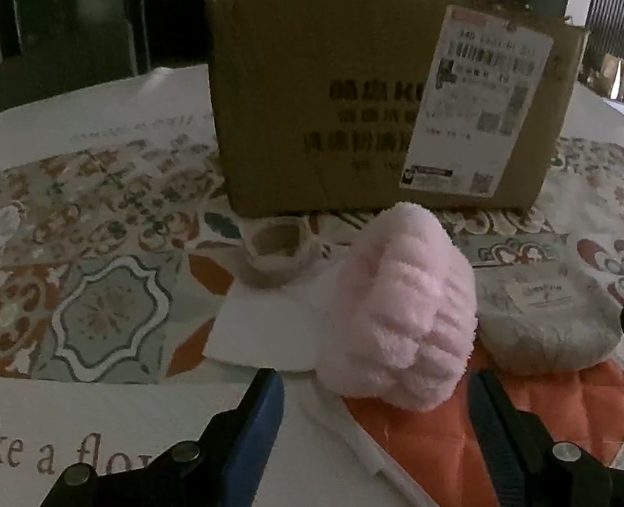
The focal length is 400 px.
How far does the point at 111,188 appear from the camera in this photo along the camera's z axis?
327 mm

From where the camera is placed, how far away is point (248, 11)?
18.2cm

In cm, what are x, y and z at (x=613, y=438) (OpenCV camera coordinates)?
(14.7, 9.2, 13.7)

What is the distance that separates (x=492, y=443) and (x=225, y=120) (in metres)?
0.216

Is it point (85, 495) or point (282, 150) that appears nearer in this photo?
point (85, 495)

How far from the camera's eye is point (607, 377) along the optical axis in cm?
16.5

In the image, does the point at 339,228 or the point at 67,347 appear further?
the point at 339,228

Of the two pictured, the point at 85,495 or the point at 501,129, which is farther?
the point at 501,129

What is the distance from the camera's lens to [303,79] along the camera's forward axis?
0.210 metres

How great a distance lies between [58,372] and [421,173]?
10.32 inches

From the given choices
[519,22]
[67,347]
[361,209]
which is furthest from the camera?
[361,209]

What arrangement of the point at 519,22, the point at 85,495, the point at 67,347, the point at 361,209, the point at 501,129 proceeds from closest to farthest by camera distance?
the point at 85,495 < the point at 519,22 < the point at 67,347 < the point at 501,129 < the point at 361,209

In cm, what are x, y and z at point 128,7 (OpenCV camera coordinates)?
(-78.5, -98.9, 124.6)

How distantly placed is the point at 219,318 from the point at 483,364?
0.468 feet

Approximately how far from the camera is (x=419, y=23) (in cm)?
18.6

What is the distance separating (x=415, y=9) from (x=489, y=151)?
0.111 m

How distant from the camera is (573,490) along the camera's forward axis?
0.052 metres

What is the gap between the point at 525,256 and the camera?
0.800ft

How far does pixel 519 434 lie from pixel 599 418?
0.129m

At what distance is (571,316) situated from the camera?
17.5cm

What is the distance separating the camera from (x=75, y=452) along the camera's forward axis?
0.506 feet

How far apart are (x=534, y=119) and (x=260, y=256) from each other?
20.0 cm

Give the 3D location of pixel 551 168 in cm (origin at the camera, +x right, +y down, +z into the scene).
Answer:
(24.0, -9.1, 34.1)
